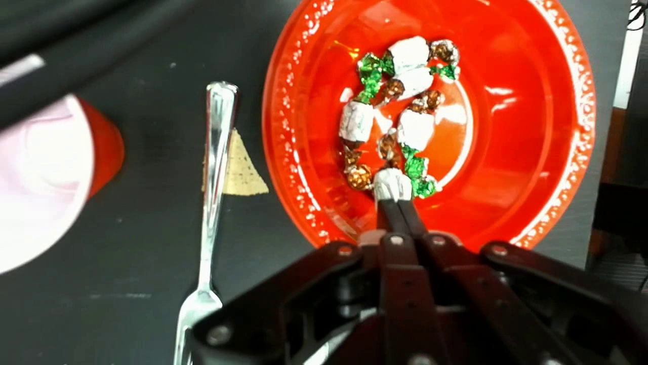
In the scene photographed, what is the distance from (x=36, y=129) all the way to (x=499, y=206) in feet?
0.838

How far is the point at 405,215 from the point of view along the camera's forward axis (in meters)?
0.150

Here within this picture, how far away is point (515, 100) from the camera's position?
0.726 ft

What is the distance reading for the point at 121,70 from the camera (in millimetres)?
202

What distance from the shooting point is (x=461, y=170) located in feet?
0.796

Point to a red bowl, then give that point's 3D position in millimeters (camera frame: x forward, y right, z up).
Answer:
(511, 168), at (226, 112, 9)

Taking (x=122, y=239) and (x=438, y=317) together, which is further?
(x=122, y=239)

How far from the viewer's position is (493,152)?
235 mm

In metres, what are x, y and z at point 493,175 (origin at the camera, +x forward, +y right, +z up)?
(0.233, 0.104, 0.005)

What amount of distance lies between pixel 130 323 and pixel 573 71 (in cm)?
28.5

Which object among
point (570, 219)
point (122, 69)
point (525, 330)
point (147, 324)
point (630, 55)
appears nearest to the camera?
point (525, 330)

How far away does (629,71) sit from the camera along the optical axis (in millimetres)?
1127

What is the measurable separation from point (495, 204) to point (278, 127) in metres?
0.142

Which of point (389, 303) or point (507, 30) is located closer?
point (389, 303)

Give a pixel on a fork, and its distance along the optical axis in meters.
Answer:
(214, 177), 0.215 meters

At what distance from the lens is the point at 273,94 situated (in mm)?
168

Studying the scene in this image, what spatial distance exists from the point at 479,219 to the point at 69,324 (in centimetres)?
25.0

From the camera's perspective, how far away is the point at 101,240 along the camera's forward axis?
0.212 metres

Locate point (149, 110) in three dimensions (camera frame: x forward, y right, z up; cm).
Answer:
(20.7, -9.9, 4.1)
